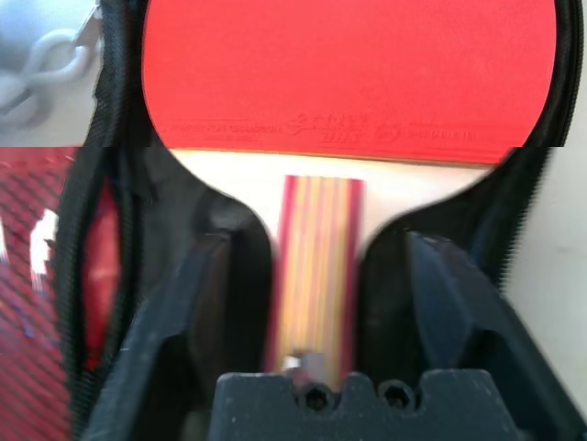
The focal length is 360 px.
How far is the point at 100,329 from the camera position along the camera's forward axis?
11.5 cm

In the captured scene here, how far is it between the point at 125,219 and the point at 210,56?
0.229 ft

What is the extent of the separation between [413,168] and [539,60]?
0.207 ft

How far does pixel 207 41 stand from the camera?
0.458 feet

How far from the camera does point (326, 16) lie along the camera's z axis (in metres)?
0.140

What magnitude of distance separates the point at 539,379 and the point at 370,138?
8.9 cm

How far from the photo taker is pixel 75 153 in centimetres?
12.3

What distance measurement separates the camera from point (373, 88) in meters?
0.136

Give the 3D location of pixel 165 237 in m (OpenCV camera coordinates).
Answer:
(-0.043, 0.006, 0.126)

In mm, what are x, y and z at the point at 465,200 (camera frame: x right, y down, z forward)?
(63, -7, 128)

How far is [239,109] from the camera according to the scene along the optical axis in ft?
0.443

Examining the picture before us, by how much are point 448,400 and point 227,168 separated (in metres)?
0.097

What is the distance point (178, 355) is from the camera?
7.9 cm

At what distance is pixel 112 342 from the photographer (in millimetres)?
115

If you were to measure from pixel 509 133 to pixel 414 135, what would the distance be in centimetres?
3.4

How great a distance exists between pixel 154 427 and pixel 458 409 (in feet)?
0.181

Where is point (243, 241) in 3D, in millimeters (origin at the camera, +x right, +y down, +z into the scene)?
(-16, 7, 127)

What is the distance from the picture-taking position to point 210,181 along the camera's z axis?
0.128 meters
